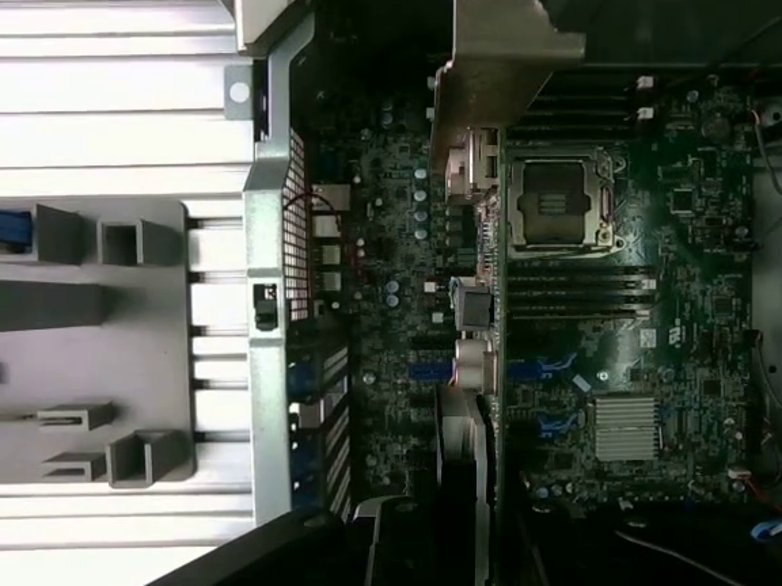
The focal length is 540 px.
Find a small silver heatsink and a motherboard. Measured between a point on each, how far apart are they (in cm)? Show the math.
Small silver heatsink: at (623, 427), depth ≈ 37.6 cm
Motherboard: at (680, 322), depth ≈ 37.8 cm
Offset across the image ≈ 8.5 cm
Depth offset = 37.8 - 37.6 = 0.2 cm
Straight-line distance = √(offset across the image² + depth offset²) = √(8.5² + 0.2²) = 8.5 cm
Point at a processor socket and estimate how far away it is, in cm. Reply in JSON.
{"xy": [557, 198], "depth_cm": 37.1}
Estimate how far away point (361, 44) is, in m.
0.324
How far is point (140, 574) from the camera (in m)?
0.403
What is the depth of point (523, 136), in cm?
37.0
